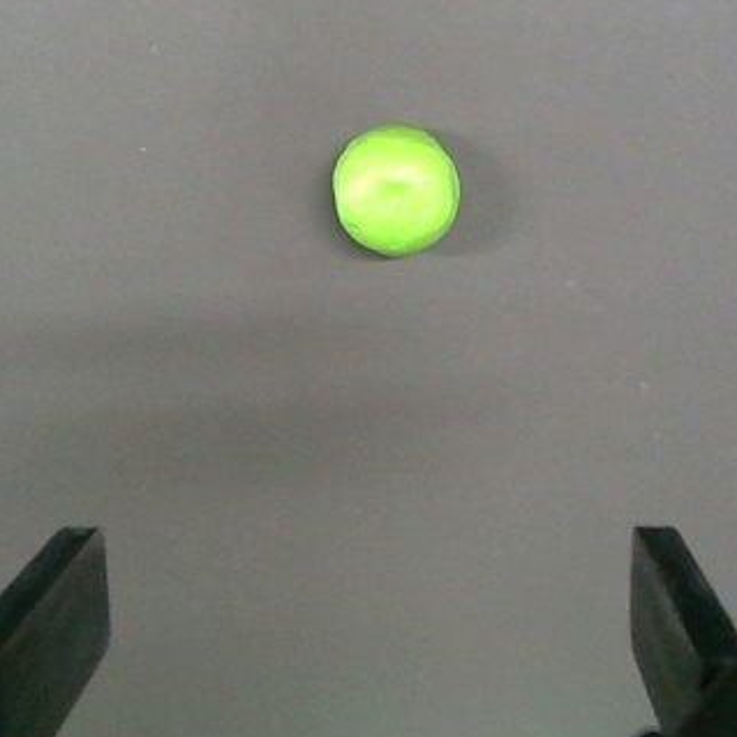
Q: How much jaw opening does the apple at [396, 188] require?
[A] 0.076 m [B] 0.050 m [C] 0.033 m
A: [A]
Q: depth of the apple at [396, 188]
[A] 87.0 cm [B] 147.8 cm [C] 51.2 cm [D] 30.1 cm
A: [C]
